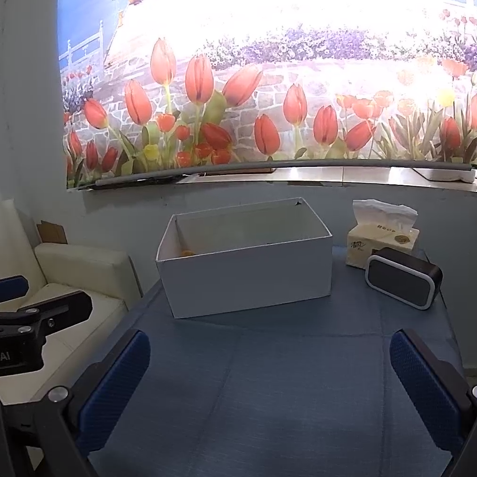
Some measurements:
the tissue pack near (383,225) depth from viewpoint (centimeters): 54.1
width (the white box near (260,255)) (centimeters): 27.9
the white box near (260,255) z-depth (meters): 0.449
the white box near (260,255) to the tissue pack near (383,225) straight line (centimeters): 26.4
